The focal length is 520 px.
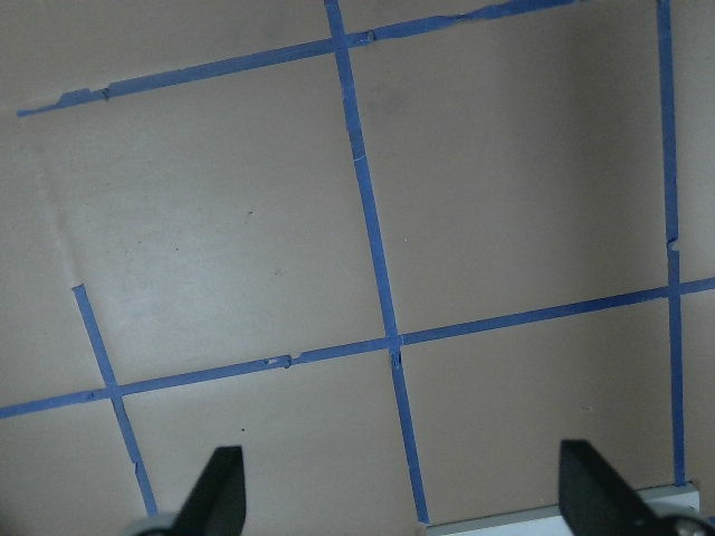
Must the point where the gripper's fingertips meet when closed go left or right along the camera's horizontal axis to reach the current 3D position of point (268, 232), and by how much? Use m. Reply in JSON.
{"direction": "left", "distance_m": 0.085}

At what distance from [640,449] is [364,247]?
31.4 centimetres

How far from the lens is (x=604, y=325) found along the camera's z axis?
440mm

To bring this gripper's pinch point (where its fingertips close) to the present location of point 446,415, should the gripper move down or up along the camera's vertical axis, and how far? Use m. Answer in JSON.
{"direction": "down", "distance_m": 0.073}

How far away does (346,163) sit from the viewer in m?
0.404

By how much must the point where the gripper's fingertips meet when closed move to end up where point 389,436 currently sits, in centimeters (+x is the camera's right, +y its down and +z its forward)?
(1.5, 9.3, 30.4)

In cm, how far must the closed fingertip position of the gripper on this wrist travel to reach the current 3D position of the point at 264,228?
28.5

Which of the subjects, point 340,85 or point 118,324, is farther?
point 118,324

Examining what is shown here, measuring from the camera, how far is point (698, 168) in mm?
407

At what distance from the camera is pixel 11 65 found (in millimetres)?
383

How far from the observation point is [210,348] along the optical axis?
442mm

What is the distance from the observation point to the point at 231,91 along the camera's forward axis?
38.9 centimetres

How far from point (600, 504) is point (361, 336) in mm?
326

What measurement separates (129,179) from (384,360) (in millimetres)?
253

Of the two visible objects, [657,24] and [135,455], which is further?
[135,455]

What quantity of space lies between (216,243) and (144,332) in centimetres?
10.0

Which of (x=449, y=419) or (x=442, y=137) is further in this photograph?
(x=449, y=419)

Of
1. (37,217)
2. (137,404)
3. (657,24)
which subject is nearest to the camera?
(657,24)

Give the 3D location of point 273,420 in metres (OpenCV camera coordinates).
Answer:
(-0.077, 0.135, 0.460)

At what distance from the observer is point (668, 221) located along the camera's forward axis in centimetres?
41.7

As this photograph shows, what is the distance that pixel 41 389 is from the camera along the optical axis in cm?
45.0

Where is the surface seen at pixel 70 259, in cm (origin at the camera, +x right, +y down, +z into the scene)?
(-23.4, -0.7, 42.1)

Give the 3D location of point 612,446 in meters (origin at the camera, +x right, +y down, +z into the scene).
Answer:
(0.229, 0.161, 0.469)

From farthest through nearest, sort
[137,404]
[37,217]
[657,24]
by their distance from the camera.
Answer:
[137,404], [37,217], [657,24]

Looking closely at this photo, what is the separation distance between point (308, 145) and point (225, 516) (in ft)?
1.034

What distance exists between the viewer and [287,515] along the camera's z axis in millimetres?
485

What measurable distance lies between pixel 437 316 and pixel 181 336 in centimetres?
21.6
